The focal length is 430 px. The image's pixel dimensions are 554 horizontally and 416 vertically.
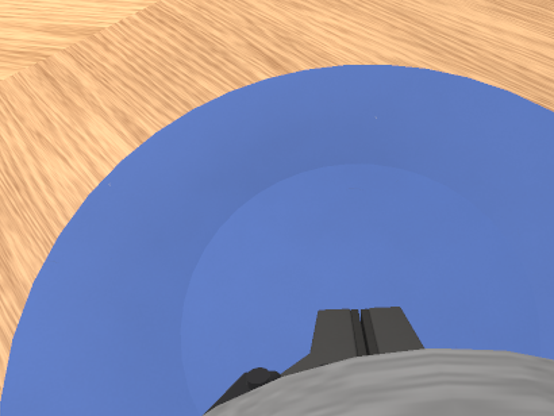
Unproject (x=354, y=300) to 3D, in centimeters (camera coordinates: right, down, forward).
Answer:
(2.5, 2.9, 13.4)

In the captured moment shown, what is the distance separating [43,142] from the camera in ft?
0.69

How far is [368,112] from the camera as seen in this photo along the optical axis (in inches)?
6.63

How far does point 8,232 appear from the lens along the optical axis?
0.18 meters

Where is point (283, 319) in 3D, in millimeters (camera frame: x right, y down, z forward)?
(2, 34, 135)

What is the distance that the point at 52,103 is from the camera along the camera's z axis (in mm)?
226

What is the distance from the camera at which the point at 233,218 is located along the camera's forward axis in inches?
6.32

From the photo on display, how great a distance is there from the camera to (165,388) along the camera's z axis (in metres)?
0.13

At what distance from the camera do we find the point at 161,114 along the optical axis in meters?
0.21

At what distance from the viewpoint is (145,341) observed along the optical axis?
0.14 m

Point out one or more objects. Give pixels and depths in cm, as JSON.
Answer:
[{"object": "plate", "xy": [351, 230], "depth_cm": 14.8}]

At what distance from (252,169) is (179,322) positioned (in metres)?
0.06
